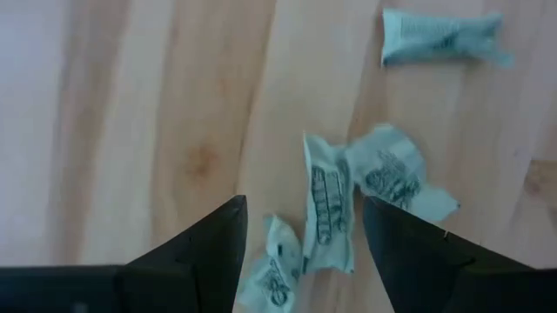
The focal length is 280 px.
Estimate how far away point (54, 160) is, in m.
0.13
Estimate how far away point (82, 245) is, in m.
0.14
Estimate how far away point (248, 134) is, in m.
0.13
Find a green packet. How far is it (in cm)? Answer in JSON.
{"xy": [424, 38], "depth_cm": 11.5}
